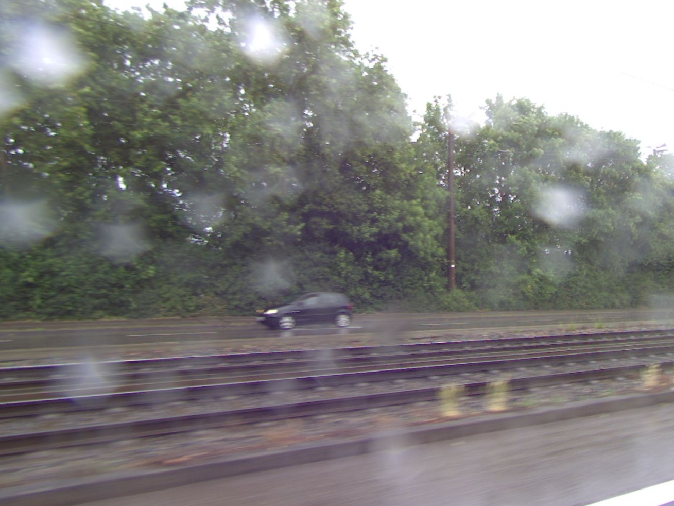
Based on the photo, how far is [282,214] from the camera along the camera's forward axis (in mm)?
25785

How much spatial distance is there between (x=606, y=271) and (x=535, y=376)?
36.5 meters

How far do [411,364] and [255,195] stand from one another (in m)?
22.5

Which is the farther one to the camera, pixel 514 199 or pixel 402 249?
pixel 514 199

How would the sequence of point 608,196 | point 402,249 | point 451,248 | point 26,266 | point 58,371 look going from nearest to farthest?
point 58,371 → point 26,266 → point 402,249 → point 451,248 → point 608,196

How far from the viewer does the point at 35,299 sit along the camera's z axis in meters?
21.7

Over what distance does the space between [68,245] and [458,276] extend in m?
24.1

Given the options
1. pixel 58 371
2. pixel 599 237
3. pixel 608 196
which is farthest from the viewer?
pixel 599 237

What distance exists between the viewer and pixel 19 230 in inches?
845

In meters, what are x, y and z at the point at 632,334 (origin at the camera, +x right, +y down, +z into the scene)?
(8.14, 2.15, 13.42)

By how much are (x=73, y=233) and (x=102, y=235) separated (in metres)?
1.13

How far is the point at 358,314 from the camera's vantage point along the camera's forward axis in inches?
832

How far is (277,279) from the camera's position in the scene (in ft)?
85.2

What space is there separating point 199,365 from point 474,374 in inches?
174

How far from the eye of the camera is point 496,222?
120 ft

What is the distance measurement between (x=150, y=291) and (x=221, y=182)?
6.77 metres

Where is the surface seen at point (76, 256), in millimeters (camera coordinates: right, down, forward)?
(-11102, 161, 22451)

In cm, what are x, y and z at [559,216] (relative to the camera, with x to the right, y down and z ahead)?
(1759, -278, 3918)

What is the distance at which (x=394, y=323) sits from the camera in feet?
97.4

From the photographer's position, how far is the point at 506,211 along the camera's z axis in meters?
36.7

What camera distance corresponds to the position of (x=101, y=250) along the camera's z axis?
22814mm

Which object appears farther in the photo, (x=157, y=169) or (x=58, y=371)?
(x=157, y=169)

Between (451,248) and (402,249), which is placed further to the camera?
(451,248)
